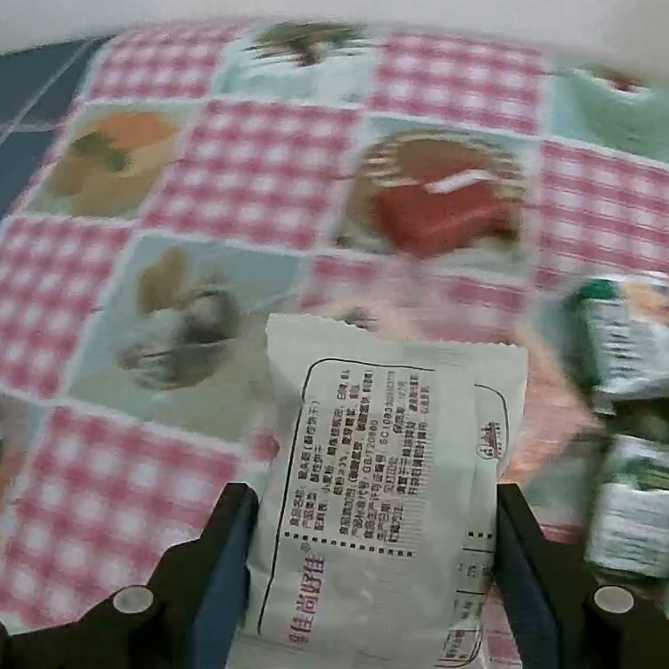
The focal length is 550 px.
Towing the red snack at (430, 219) and the pale packet at (376, 530) away from the lens together, is the red snack the trailing one?
No.
Compared with the red snack, does the pale packet at (376, 530) have more room between it and the photo's bottom edge?
No.
